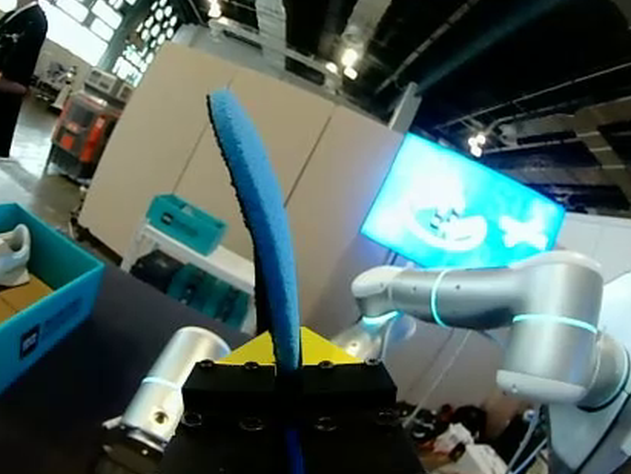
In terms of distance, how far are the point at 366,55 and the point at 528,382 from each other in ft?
24.480

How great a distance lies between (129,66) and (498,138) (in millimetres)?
8817

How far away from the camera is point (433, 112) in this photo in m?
6.849

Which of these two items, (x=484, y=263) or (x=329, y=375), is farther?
(x=484, y=263)

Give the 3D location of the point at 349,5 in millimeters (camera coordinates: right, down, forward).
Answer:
(762, -4526, 5205)

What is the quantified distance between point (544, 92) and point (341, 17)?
431.5 cm

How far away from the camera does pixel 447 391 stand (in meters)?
2.387

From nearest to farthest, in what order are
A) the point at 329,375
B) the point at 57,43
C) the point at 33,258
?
1. the point at 329,375
2. the point at 33,258
3. the point at 57,43

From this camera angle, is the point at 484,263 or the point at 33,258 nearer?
the point at 33,258

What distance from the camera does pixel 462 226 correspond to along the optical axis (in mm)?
1558

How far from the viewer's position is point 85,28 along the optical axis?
4.497m

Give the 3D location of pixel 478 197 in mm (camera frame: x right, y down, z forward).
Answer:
(853, -190, 1539)

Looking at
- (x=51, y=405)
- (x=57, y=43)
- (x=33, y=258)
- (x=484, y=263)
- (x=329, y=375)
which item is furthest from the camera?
(x=57, y=43)

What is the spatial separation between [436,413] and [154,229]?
2536mm

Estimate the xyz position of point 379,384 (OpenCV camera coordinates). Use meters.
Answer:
(0.018, 0.040, 0.080)

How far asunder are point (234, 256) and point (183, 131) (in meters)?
0.985

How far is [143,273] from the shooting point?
1.570 metres

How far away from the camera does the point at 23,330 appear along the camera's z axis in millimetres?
311

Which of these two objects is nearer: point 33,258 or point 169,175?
point 33,258

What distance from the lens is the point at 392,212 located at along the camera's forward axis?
1.728 m

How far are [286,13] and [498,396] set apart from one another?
729.5 centimetres

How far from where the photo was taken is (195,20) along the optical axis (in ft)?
22.733

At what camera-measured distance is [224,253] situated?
183.5 cm
